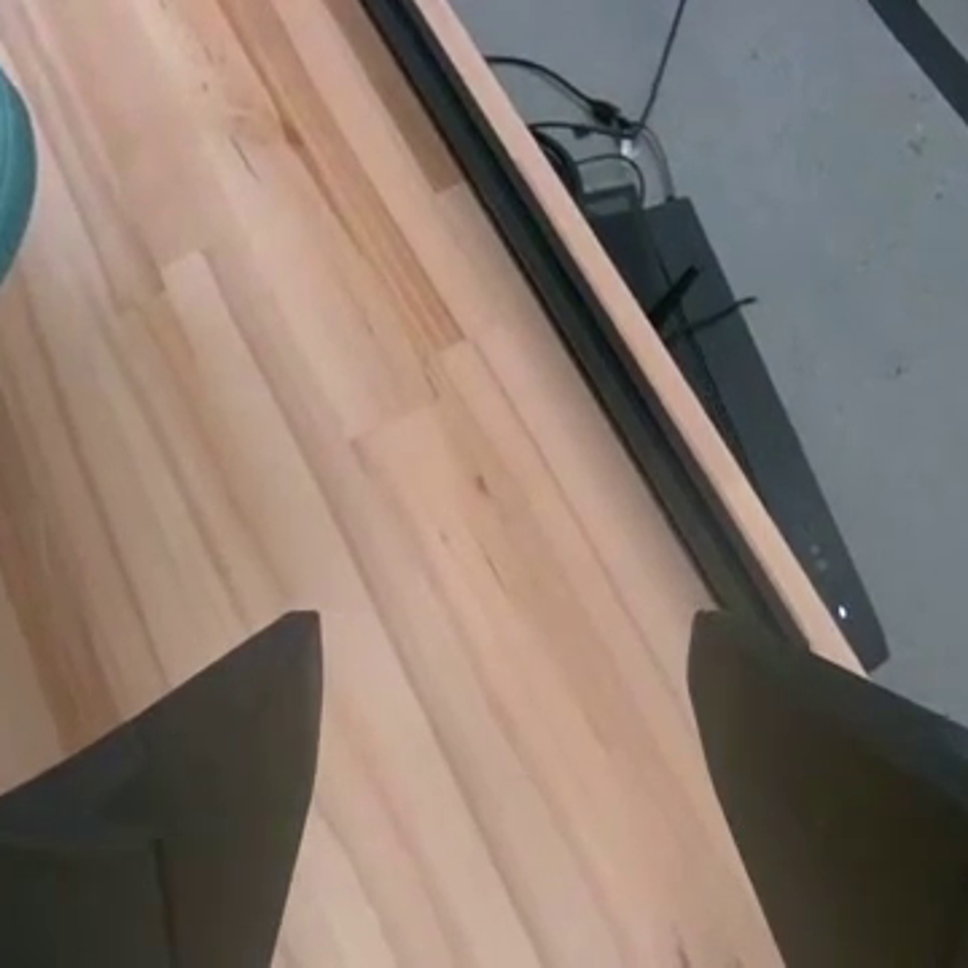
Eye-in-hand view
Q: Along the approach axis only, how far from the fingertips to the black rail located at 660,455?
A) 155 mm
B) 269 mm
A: B
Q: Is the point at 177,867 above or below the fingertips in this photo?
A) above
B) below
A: B
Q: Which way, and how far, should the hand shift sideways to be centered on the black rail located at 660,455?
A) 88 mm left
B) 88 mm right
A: B
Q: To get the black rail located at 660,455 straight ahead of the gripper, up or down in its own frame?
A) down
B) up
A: A
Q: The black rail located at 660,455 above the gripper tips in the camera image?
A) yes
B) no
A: A
